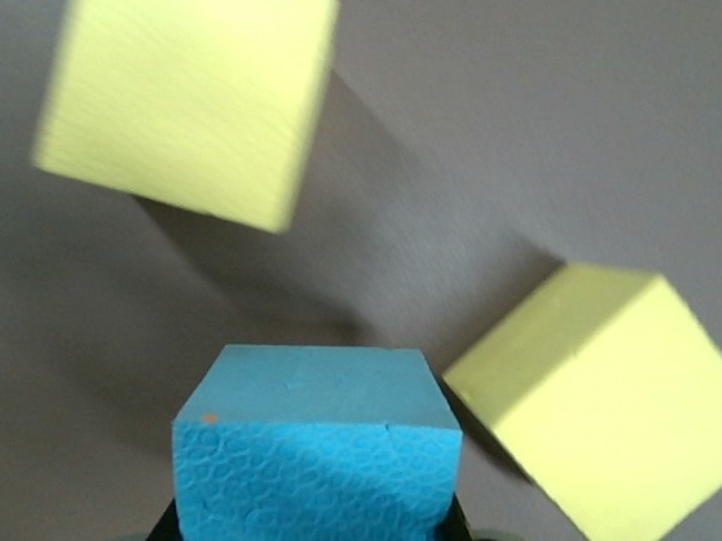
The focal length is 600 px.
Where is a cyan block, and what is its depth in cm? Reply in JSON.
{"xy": [315, 453], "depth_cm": 11.6}
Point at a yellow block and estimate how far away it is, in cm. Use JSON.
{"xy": [607, 390], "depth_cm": 15.7}
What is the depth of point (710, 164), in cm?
21.7
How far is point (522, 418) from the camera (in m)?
0.157
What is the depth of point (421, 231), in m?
0.211
